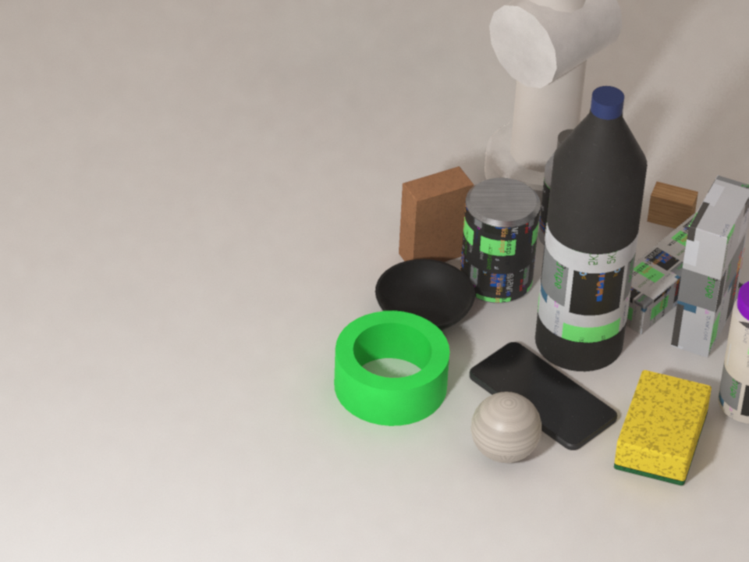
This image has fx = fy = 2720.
distance camera to the bottle at pixel <591, 239> (cm): 256
lens-to-box at pixel <711, 266> distance (cm): 262
the block at pixel <671, 204> observed depth (cm): 282
the spot at pixel <484, 522> distance from viewpoint (cm): 252
